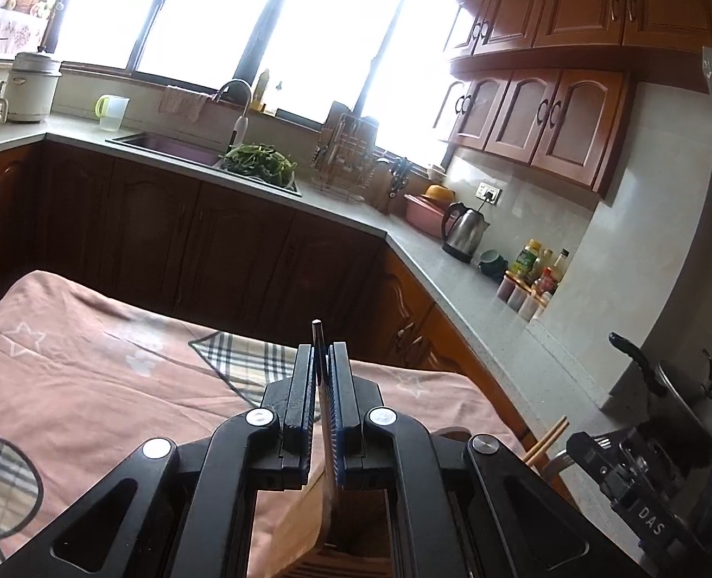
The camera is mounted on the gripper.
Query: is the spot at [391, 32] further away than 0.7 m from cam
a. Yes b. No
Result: a
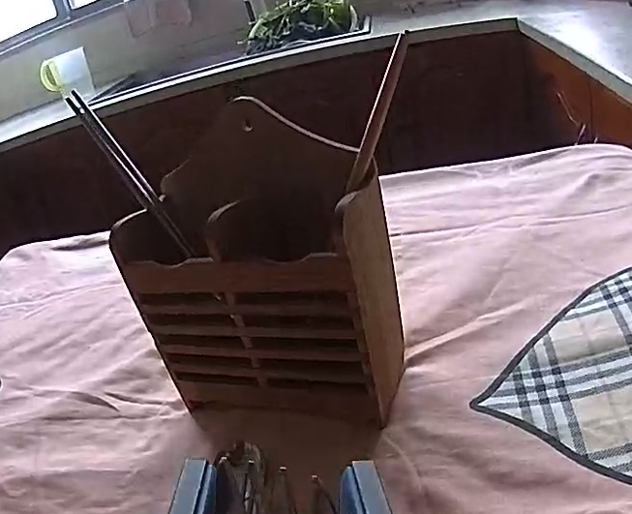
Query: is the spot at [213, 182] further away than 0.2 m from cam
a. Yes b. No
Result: a
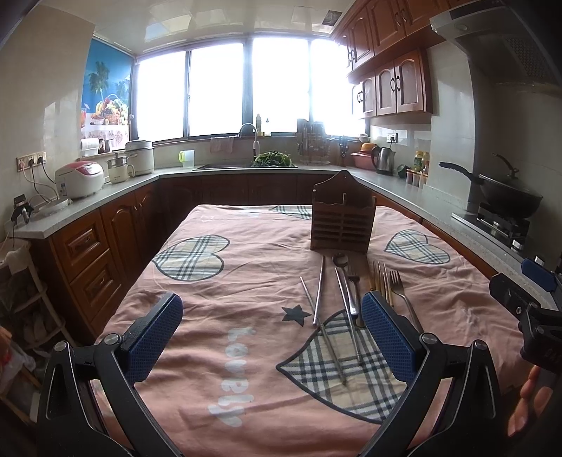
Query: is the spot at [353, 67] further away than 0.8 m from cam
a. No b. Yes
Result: b
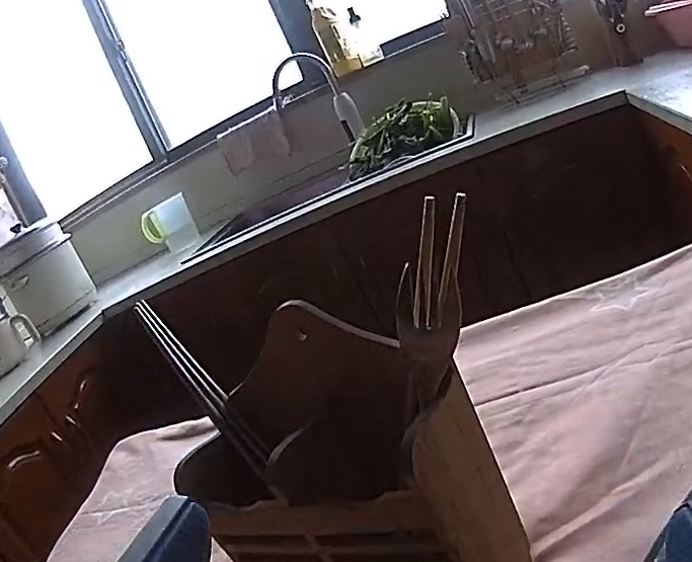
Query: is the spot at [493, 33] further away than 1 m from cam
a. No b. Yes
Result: b
